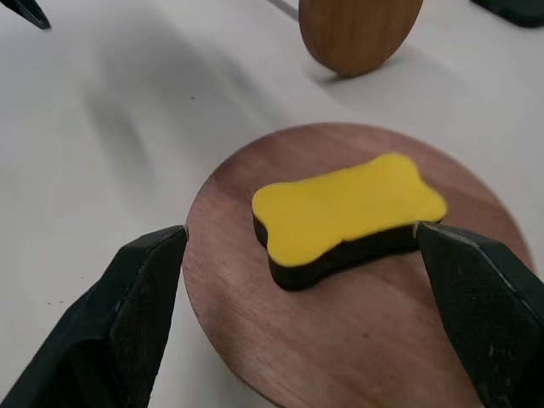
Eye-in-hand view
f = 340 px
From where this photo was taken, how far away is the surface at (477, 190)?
Approx. 17.0 cm.
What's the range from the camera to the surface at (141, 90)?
Approx. 24.5 cm.
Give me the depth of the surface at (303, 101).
Approx. 23.9 cm.
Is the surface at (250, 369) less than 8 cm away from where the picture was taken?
No.
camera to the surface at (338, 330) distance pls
Approx. 12.5 cm.
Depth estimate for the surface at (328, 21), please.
Approx. 21.1 cm.
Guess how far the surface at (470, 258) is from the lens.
Approx. 7.5 cm.
